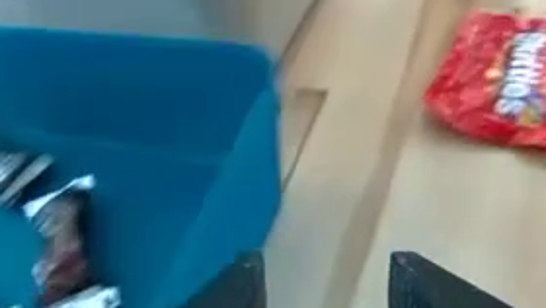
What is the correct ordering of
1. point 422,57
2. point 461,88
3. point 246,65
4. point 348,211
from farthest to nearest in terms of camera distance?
1. point 422,57
2. point 461,88
3. point 348,211
4. point 246,65

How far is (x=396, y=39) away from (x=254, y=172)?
0.14 meters

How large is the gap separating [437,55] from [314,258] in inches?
5.07

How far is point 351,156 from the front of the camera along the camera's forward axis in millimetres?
282

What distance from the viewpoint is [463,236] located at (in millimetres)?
245

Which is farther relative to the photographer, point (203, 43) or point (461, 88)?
point (461, 88)

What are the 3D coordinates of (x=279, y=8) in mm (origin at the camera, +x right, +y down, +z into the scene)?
(3, -72, 317)

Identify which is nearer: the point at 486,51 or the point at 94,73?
the point at 94,73

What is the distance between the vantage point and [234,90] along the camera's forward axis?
0.26 m

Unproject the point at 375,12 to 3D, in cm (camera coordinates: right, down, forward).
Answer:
(5.6, -7.7, 34.7)

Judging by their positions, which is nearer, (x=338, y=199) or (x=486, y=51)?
(x=338, y=199)

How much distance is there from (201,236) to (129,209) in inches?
4.05

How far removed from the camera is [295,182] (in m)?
0.28

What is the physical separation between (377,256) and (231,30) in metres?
0.12

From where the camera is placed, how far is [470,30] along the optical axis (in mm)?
313

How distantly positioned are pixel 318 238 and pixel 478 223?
6.3 cm

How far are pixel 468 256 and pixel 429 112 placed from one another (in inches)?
3.08

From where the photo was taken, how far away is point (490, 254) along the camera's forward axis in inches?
9.33

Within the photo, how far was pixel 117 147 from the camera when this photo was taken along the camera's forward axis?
30.9 cm

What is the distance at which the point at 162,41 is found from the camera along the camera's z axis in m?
0.25

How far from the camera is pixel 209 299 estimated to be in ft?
0.28

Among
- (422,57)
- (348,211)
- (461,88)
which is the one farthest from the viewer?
(422,57)

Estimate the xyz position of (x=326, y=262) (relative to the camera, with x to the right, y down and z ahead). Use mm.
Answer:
(21, 43, 249)
